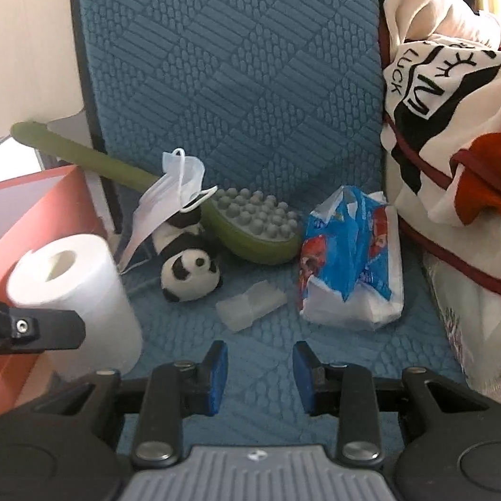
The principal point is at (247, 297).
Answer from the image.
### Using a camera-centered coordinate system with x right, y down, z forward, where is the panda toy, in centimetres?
(-6.4, 1.0, 32.7)

